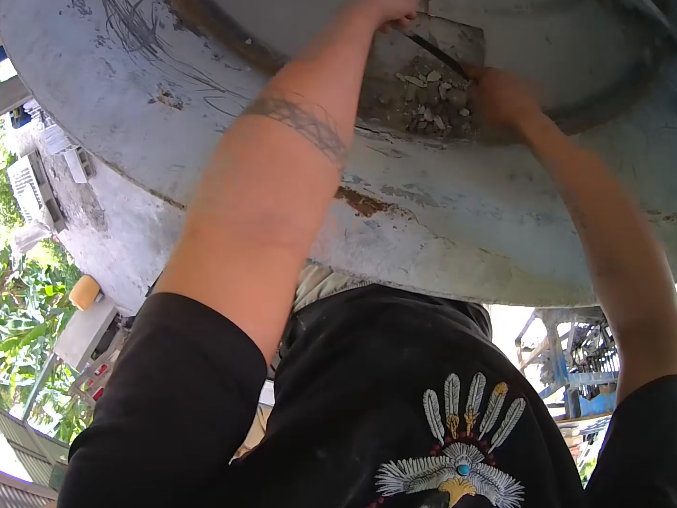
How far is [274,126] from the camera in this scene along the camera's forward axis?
168 mm

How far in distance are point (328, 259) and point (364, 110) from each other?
1.585ft

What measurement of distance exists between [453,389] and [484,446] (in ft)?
0.150

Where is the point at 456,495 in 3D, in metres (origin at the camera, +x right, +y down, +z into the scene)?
(0.065, 0.125, 0.105)

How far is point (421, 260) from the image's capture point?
296mm

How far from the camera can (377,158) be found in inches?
18.23

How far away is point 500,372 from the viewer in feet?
0.541

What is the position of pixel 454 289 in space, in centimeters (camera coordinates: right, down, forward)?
(11.6, 3.5, 27.5)

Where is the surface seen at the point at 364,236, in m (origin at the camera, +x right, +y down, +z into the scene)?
(0.027, -0.018, 0.304)

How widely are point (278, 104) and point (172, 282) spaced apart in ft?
0.418

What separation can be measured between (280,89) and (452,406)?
23.7cm

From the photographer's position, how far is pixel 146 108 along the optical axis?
0.281 meters

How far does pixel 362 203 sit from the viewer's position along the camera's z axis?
35.0 centimetres

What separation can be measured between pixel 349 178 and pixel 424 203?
0.348ft

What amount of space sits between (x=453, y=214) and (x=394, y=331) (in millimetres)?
178

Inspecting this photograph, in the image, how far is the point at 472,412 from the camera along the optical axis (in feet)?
0.499

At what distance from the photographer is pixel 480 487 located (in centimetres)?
10.5

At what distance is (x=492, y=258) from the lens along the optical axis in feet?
0.983
